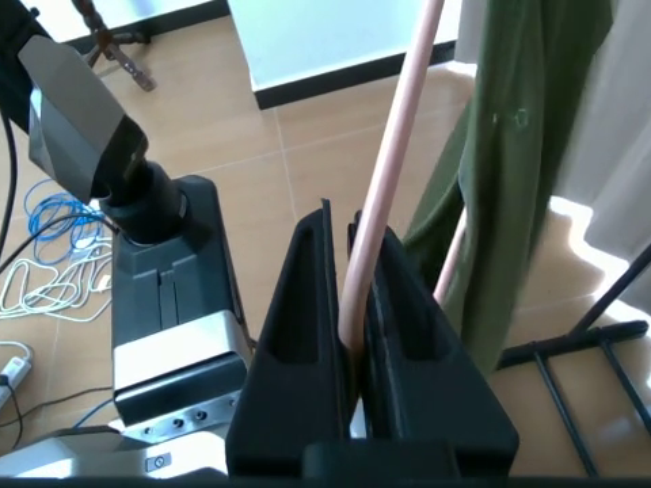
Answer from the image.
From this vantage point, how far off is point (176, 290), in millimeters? Around 498 mm
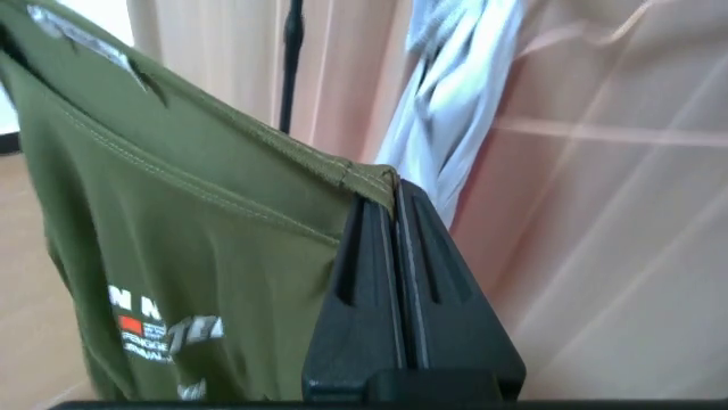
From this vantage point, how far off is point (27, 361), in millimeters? Around 862 mm
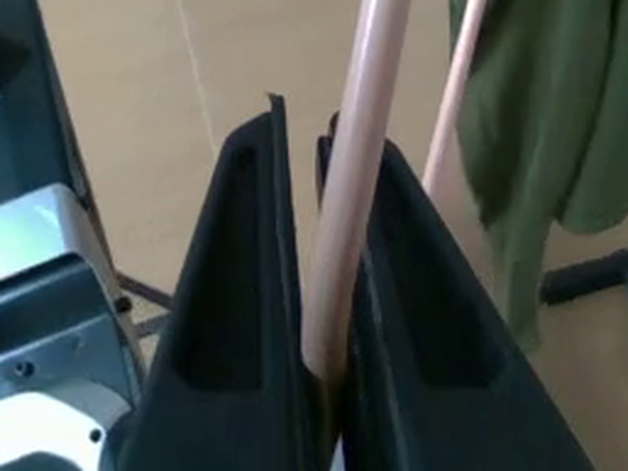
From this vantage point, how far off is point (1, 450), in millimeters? Around 411 mm
